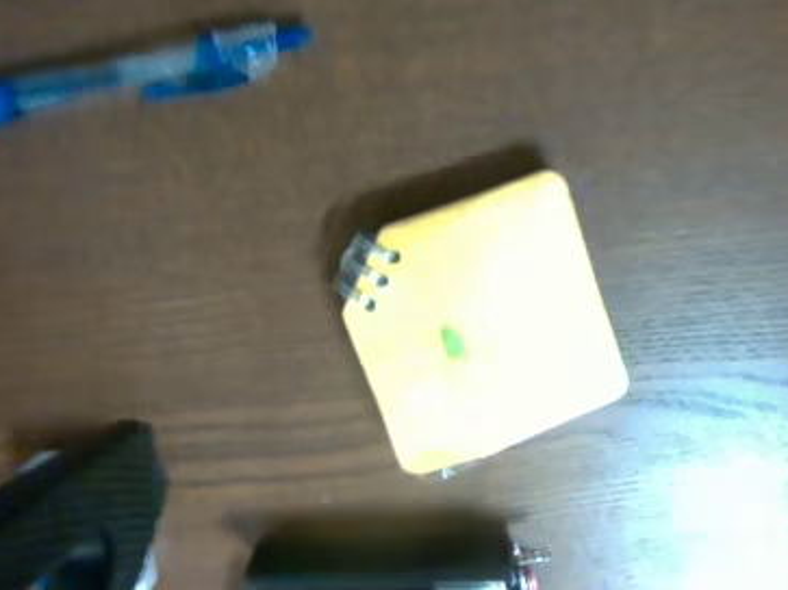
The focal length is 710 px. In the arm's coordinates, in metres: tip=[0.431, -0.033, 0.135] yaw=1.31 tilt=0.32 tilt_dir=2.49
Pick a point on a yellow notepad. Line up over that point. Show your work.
Yellow notepad: at (478, 322)
Spot straight below the gripper: (444, 253)
Gap right in the picture ≈ 0.011 m
Gap up in the picture ≈ -0.022 m
Picture right, in the arm's axes = (cos(yaw), sin(yaw)) = (cos(1.31), sin(1.31)) = (0.258, 0.966)
Picture up, in the arm's axes = (-sin(yaw), cos(yaw)) = (-0.966, 0.258)
Move = gap right * picture right + gap up * picture up = 0.011 * (0.258, 0.966) + (-0.022) * (-0.966, 0.258) = (0.024, 0.005) m
New position = tip + move = (0.431, -0.033) + (0.024, 0.005) = (0.455, -0.028) m
Distance to move = sqrt(0.024^2 + 0.005^2) = 0.025 m
Lined up before the move (within 0.02 m)? 0.025 >= 0.02, so no
